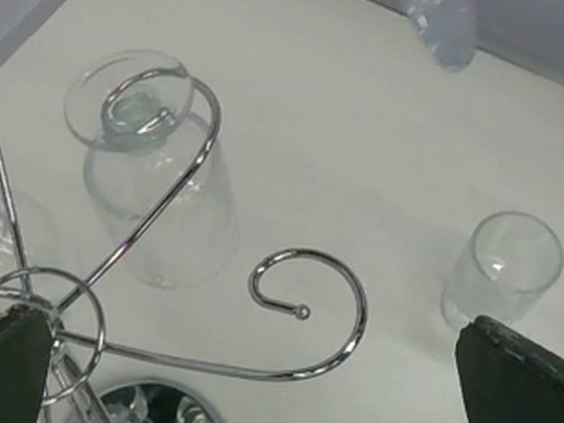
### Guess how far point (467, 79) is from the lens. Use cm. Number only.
75.2

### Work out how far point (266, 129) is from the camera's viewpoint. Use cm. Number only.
71.0

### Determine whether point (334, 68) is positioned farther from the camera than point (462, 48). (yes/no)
yes

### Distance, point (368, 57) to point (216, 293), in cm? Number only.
30.8

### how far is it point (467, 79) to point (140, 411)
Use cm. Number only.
46.5

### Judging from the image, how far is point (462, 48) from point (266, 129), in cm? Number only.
49.0

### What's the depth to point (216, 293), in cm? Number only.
62.3

